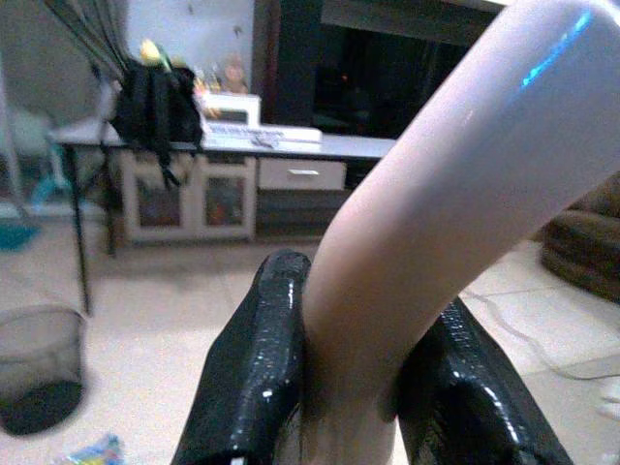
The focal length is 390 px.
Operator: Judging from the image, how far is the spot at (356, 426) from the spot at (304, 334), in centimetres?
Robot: 2.1 centimetres
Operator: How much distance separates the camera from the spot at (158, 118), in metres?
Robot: 1.120 metres
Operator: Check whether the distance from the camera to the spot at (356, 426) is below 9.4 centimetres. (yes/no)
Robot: yes
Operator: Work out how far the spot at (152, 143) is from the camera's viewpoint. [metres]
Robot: 1.201 metres
